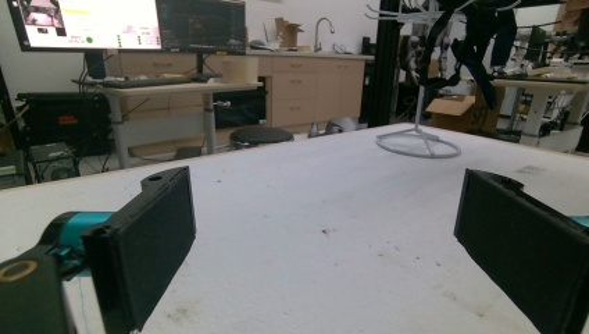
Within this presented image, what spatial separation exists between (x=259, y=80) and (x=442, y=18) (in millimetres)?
2608

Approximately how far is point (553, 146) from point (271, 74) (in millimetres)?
2296

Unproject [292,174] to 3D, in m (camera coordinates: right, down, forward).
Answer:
(-0.003, 0.010, 0.380)

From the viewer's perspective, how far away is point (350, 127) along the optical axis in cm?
253.2

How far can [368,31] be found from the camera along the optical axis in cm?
371.6

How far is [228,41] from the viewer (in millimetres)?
1893

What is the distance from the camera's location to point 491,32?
0.418 meters

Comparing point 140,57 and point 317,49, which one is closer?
point 140,57

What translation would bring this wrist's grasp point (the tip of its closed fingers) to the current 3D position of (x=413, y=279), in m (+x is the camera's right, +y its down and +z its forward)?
(0.070, 0.068, 0.089)

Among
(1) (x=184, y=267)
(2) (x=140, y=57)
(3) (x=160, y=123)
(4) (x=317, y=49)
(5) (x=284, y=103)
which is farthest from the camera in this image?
(4) (x=317, y=49)

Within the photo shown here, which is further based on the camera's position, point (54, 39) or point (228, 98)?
point (228, 98)

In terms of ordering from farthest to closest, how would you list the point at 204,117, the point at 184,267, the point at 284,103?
the point at 284,103 > the point at 204,117 > the point at 184,267

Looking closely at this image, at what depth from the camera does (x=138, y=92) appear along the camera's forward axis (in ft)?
4.177

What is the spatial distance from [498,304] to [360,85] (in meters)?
3.590

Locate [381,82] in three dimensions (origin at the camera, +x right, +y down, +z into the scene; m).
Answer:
(0.428, -0.415, 1.488)

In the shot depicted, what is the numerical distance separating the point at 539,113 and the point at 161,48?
220.0cm

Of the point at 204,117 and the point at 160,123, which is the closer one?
the point at 160,123

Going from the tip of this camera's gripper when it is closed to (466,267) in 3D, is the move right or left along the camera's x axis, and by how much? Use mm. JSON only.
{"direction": "right", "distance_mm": 114}

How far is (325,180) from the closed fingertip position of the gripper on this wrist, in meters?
0.254

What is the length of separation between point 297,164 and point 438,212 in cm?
18.7

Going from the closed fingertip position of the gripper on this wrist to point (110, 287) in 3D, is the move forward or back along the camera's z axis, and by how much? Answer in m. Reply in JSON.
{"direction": "back", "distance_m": 0.055}

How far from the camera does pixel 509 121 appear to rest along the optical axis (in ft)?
11.286

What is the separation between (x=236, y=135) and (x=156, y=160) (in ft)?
3.916

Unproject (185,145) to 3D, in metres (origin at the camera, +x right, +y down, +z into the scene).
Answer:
(-0.950, -0.187, 2.622)

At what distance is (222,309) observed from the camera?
17.5cm

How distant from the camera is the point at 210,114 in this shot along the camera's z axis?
202.0 centimetres

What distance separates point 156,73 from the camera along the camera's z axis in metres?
2.315
